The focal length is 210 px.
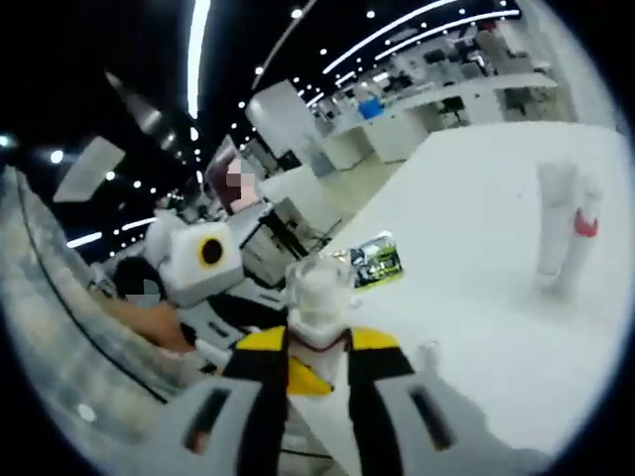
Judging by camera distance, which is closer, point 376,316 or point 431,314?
point 431,314

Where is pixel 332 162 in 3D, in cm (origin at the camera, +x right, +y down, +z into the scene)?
(29.1, -142.0, 378.3)

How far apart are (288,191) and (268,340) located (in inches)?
78.39

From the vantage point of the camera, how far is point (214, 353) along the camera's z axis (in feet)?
0.370

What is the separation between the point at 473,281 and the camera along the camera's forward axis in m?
0.259

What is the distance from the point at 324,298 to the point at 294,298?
0.016 meters

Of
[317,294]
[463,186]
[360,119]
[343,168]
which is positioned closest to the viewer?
[317,294]

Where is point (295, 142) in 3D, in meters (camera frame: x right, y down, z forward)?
(-0.502, -2.112, 4.303)

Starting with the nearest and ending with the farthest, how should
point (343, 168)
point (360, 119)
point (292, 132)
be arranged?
point (360, 119)
point (343, 168)
point (292, 132)

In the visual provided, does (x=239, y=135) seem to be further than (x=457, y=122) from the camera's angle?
Yes

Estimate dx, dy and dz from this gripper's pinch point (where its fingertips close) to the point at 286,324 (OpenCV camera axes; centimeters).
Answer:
(-3.8, 2.0, 3.6)

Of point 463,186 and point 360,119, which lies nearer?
point 463,186

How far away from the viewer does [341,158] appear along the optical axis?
3.612 m

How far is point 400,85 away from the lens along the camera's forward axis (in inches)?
151.33

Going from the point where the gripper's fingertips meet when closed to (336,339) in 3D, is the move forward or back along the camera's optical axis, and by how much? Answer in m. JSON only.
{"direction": "back", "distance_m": 0.026}

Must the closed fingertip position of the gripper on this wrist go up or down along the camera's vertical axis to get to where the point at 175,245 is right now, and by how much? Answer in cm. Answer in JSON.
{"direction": "up", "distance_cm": 4.8}

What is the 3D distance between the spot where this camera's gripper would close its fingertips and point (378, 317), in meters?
0.235

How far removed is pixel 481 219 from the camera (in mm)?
329

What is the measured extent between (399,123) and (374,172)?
89.0 cm

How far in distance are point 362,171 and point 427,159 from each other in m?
2.723

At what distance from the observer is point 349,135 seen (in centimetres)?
338.2

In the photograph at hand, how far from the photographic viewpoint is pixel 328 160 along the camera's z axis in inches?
166.17

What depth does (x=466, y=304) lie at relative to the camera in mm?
241

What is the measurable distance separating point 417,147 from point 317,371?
280.6 centimetres

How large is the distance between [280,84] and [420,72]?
3.359 metres

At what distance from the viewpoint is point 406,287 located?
0.342 meters

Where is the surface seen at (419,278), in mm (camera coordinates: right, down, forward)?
(183, 75, 338)
